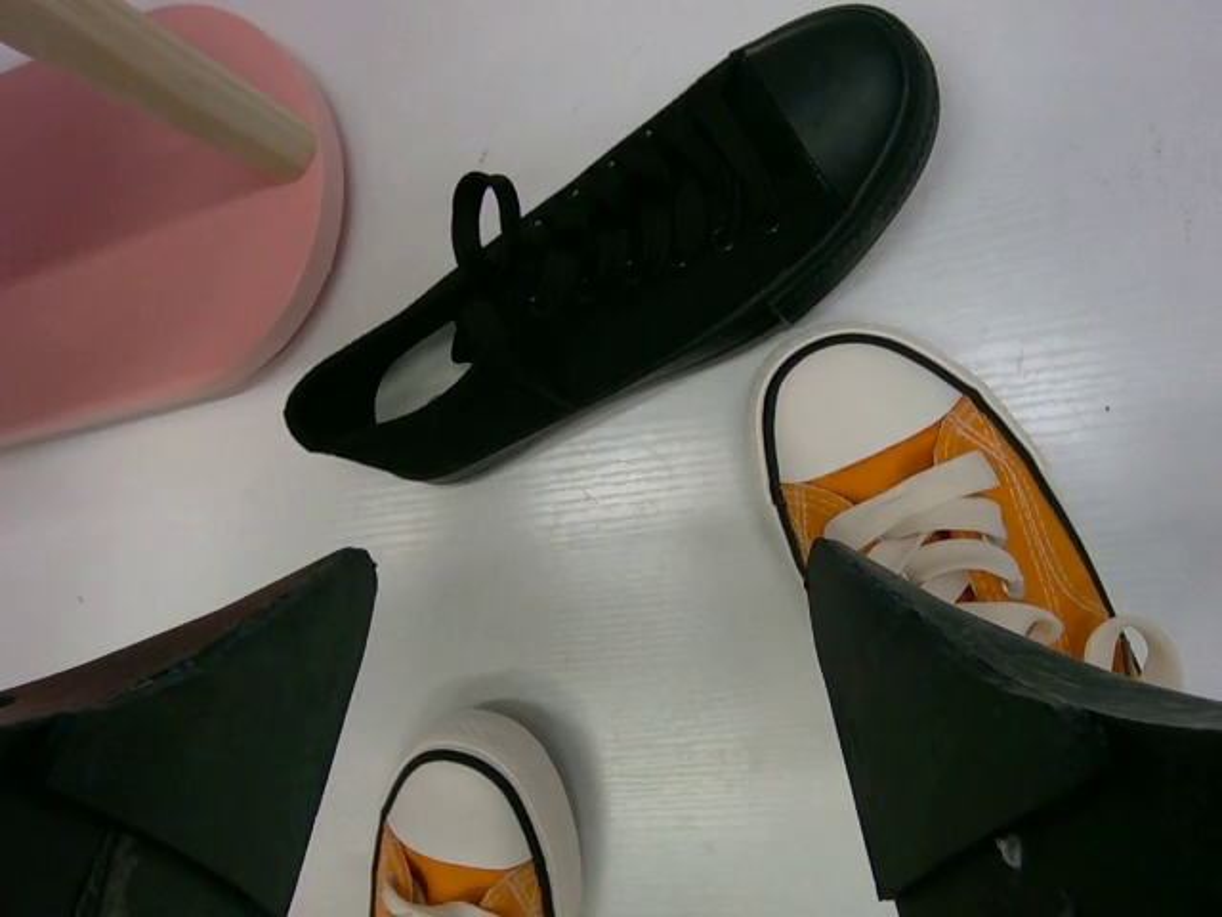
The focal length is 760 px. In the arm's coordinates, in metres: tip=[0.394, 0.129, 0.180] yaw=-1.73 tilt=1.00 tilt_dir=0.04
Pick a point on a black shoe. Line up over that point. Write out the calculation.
Black shoe: at (701, 237)
Where the gripper would land: (718, 548)
Offset right in the picture ≈ 0.007 m, after correcting for the viewing angle (in raw pixels, the point is left of the landing spot)
Offset up in the picture ≈ 0.102 m
Picture right, in the arm's axes = (cos(yaw), sin(yaw)) = (cos(-1.73), sin(-1.73)) = (-0.159, -0.987)
Picture up, in the arm's axes = (-sin(yaw), cos(yaw)) = (0.987, -0.159)
Move = offset right · picture right + offset up · picture up = 0.007 · (-0.159, -0.987) + 0.102 · (0.987, -0.159) = (0.100, -0.023) m
Target = tip + move = (0.394, 0.129) + (0.100, -0.023) = (0.494, 0.106) m
Length of the move = √(0.100² + (-0.023)²) = 0.103 m
Lined up to begin with (within 0.02 m)? 0.103 ≥ 0.02, so no
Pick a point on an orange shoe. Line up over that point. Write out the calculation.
Orange shoe: at (478, 841)
Where the gripper would land: (718, 548)
Offset right in the picture ≈ -0.082 m
Offset up in the picture ≈ -0.104 m
Picture right, in the arm's axes = (cos(yaw), sin(yaw)) = (cos(-1.73), sin(-1.73)) = (-0.159, -0.987)
Picture up, in the arm's axes = (-sin(yaw), cos(yaw)) = (0.987, -0.159)
Move = offset right · picture right + offset up · picture up = -0.082 · (-0.159, -0.987) + (-0.104) · (0.987, -0.159) = (-0.090, 0.097) m
Target = tip + move = (0.394, 0.129) + (-0.090, 0.097) = (0.304, 0.226) m
Length of the move = √((-0.090)² + 0.097²) = 0.132 m
Lined up to begin with (within 0.02 m)? 0.132 ≥ 0.02, so no
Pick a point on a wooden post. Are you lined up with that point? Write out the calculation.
Wooden post: at (100, 39)
Where the gripper would land: (718, 548)
Offset right in the picture ≈ -0.163 m
Offset up in the picture ≈ 0.158 m
Picture right, in the arm's axes = (cos(yaw), sin(yaw)) = (cos(-1.73), sin(-1.73)) = (-0.159, -0.987)
Picture up, in the arm's axes = (-sin(yaw), cos(yaw)) = (0.987, -0.159)
Move = offset right · picture right + offset up · picture up = -0.163 · (-0.159, -0.987) + 0.158 · (0.987, -0.159) = (0.182, 0.136) m
Target = tip + move = (0.394, 0.129) + (0.182, 0.136) = (0.576, 0.265) m
Length of the move = √(0.182² + 0.136²) = 0.227 m
Lined up (within 0.02 m)? 0.227 ≥ 0.02, so no
